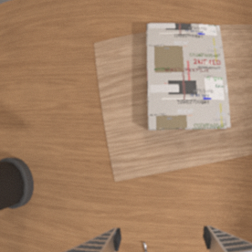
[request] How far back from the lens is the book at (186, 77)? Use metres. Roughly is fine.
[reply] 0.30
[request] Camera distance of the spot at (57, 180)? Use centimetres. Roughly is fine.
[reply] 33
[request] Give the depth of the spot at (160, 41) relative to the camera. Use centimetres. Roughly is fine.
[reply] 31
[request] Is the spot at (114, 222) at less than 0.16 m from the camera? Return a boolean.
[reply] False
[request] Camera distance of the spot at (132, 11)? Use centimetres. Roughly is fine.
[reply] 35
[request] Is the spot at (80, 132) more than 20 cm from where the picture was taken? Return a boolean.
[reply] True
